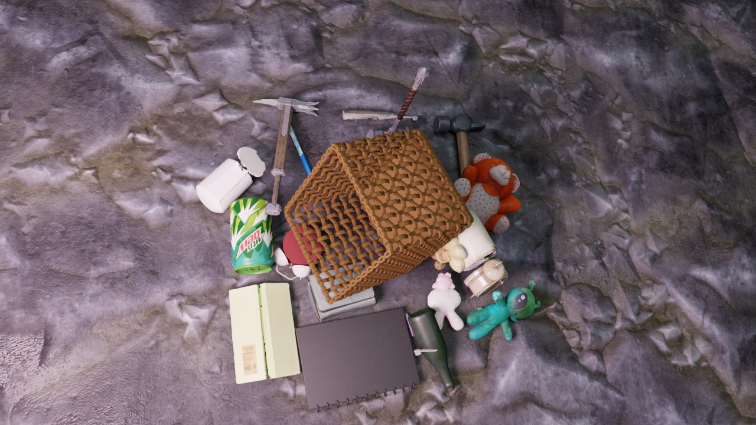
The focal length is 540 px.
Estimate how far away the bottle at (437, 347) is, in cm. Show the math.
Edge pixels: (420, 309), (447, 390)
Physical span across the view ≈ 17.8 cm
Span in pixels = √((447 − 420)² + (390 − 309)²) = 85 px
Depth = focal length × physical span ÷ span in pixels = 540 × 17.8 ÷ 85 = 113.1 cm
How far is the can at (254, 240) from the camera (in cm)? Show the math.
Edge pixels: (248, 197), (253, 274)
Physical span across the view ≈ 15.8 cm
Span in pixels = √((253 − 248)² + (274 − 197)²) = 77 px
Depth = focal length × physical span ÷ span in pixels = 540 × 15.8 ÷ 77 = 110.8 cm
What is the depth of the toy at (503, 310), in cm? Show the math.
Edge pixels: (470, 339), (533, 280)
Physical span across the view ≈ 18.9 cm
Span in pixels = √((533 − 470)² + (339 − 280)²) = 86 px
Depth = focal length × physical span ÷ span in pixels = 540 × 18.9 ÷ 86 = 118.7 cm
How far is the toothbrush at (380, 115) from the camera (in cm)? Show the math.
Edge pixels: (341, 114), (418, 116)
Physical span across the view ≈ 18.2 cm
Span in pixels = √((418 − 341)² + (116 − 114)²) = 77 px
Depth = focal length × physical span ÷ span in pixels = 540 × 18.2 ÷ 77 = 127.6 cm
